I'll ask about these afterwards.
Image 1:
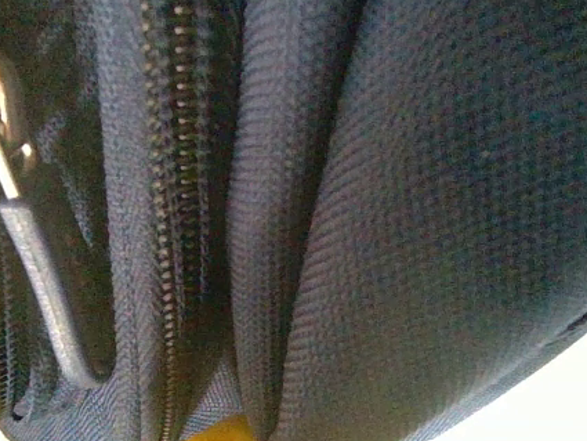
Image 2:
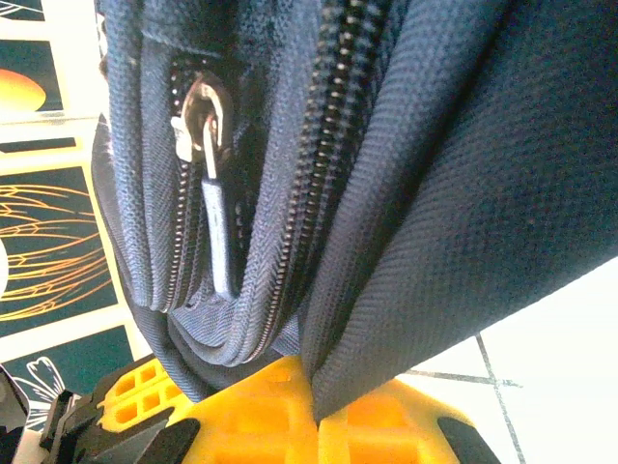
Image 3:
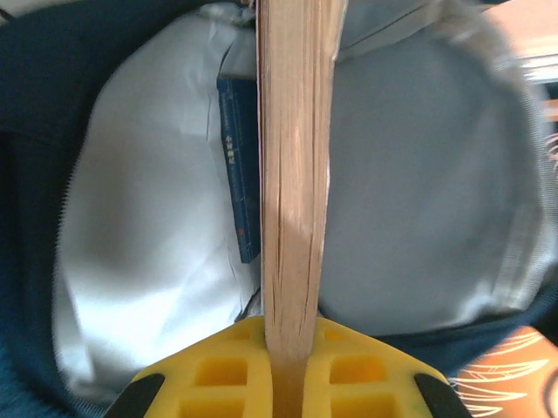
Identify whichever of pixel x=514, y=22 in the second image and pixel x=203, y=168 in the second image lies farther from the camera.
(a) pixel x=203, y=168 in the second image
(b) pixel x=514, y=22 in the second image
(a)
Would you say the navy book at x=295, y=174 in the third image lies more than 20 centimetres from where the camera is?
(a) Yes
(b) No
(b)
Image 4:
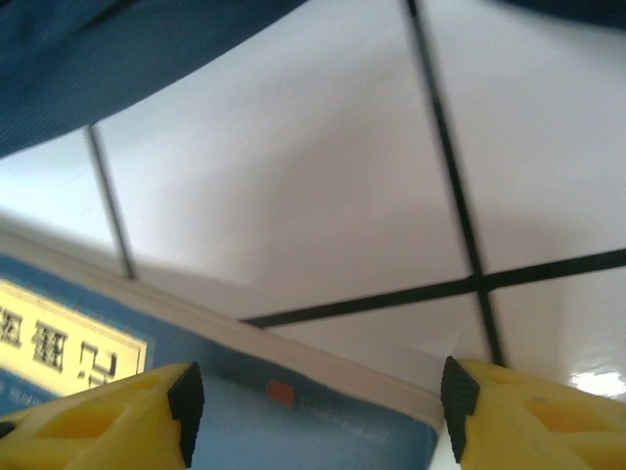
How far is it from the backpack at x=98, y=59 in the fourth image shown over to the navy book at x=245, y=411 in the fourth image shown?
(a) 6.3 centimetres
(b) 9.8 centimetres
(b)
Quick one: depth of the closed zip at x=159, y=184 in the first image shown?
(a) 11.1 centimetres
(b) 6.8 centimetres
(b)
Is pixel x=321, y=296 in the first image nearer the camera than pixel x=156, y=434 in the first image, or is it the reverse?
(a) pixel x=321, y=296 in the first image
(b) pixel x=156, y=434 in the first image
(a)
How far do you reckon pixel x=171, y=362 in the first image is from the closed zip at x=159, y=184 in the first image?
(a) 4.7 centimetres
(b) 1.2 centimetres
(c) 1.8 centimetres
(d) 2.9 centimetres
(d)
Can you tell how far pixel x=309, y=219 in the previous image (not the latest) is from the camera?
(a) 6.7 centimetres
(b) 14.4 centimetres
(a)
